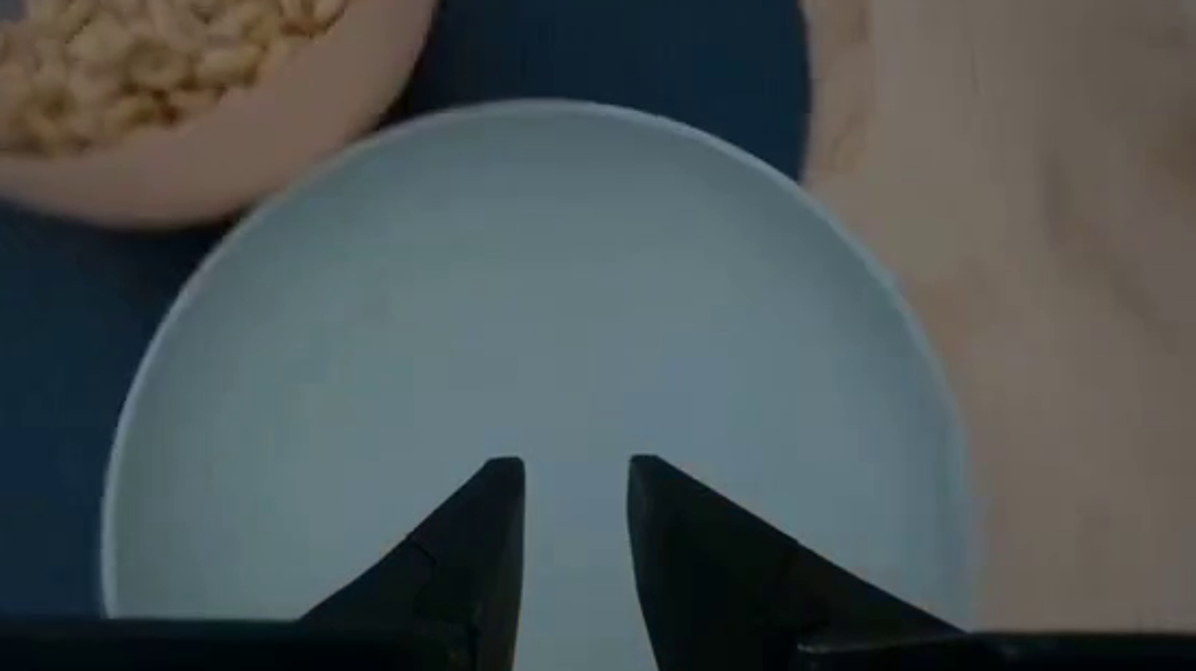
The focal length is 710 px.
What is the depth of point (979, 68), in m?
0.225
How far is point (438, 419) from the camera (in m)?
0.198
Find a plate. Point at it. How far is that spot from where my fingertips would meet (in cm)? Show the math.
Where the fingertips would meet: at (588, 495), depth ≈ 11.0 cm
Plate: at (550, 288), depth ≈ 20.4 cm
Forward = object depth - fingertip depth = 20.4 - 11.0 = 9.4 cm
Right of the fingertips ≈ -0.2 cm
Down from the fingertips ≈ -4.3 cm
Distance = sqrt(forward^2 + right^2 + down^2) = sqrt(9.4^2 + (-0.2)^2 + (-4.3)^2) = 10.3 cm
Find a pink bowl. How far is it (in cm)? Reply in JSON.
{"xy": [181, 177], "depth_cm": 18.0}
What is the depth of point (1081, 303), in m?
0.197
